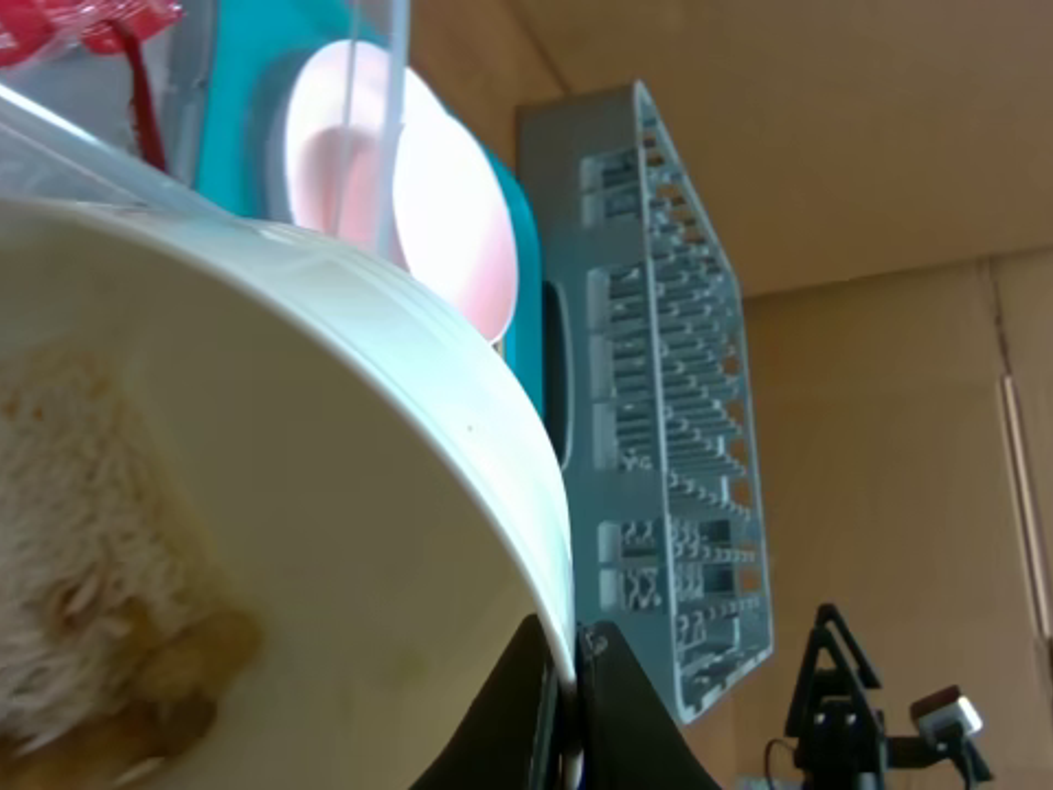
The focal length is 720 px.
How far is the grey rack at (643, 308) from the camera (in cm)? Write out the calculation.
Real size: about 47.3 cm
Opposite edges: (614, 91), (685, 721)
Apparent size = sqrt((685 - 614)^2 + (721 - 91)^2) = 634 px
Depth = focal length * real size / apparent size = 720 * 47.3 / 634 = 53.7 cm
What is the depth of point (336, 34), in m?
0.360
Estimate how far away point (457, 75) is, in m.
0.497
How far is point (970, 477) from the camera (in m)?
1.047
